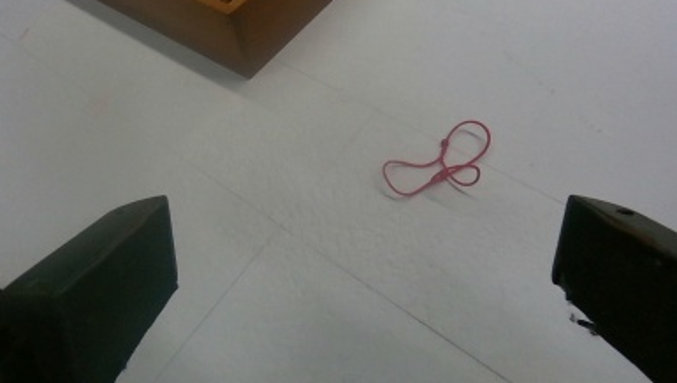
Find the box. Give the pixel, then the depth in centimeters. [247, 36], 22.3 centimeters
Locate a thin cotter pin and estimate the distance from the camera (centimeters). Not visible
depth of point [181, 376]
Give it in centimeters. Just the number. 17.0
